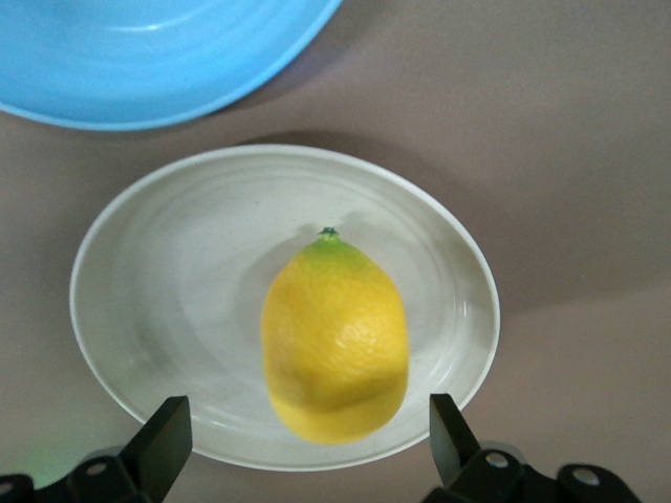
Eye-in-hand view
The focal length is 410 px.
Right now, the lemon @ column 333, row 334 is 0.029 m from the gripper tips.
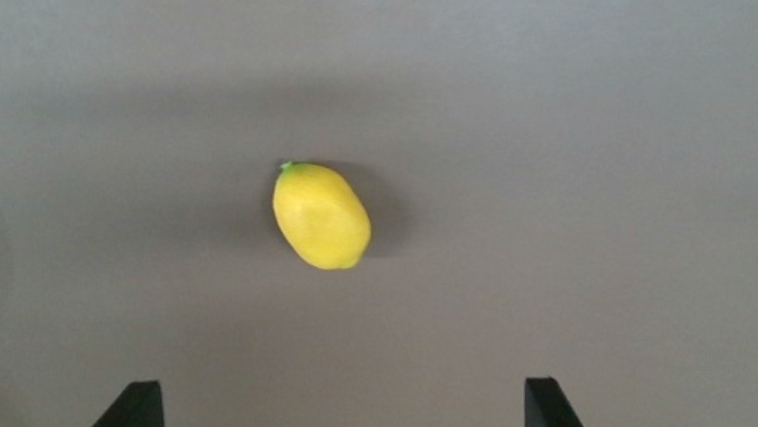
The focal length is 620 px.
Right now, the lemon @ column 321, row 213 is 0.289 m from the gripper tips.
